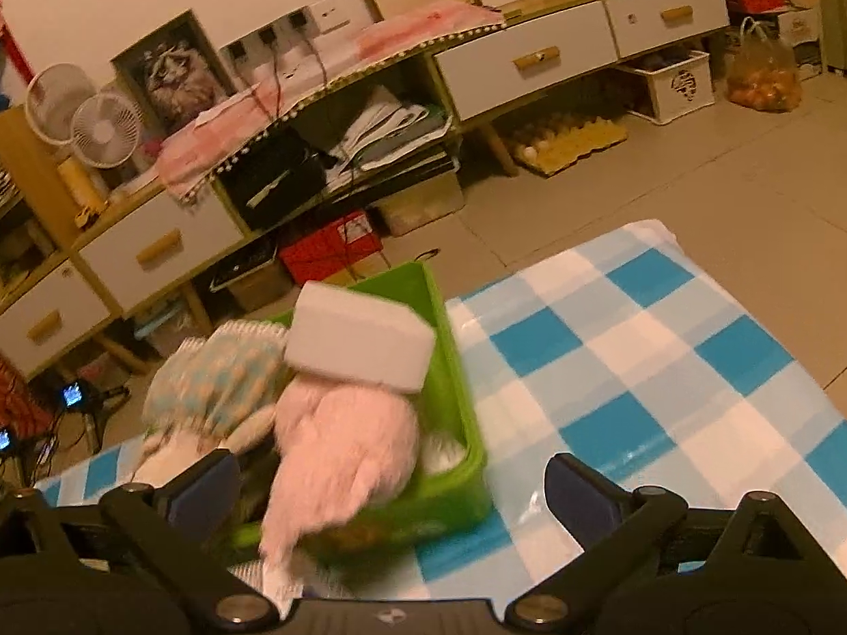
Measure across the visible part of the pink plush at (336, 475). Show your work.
Physical size ≈ 5.6 cm
Edge pixels: (279, 469), (405, 484)
Apparent size = √((405 − 279)² + (484 − 469)²) = 127 px
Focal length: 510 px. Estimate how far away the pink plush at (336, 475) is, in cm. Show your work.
Depth = focal length × physical size ÷ apparent size = 510 × 5.6 ÷ 127 = 22.5 cm
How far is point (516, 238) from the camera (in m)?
1.033
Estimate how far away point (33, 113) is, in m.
0.967
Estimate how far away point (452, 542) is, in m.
0.275
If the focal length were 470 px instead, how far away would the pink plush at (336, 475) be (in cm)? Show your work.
Depth = focal length × physical size ÷ apparent size = 470 × 5.6 ÷ 127 = 20.7 cm
